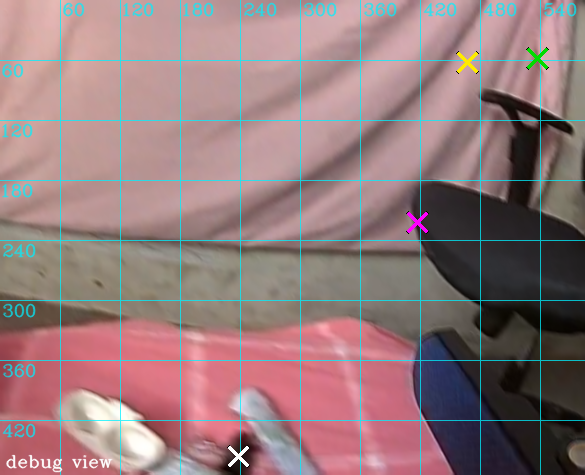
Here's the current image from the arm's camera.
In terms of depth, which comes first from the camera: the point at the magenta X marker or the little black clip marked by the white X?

the little black clip marked by the white X

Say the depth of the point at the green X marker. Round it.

47 inches

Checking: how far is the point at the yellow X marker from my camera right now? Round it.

46 inches

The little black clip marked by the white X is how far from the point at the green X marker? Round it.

48 inches

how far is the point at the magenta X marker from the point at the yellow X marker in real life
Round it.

17 inches

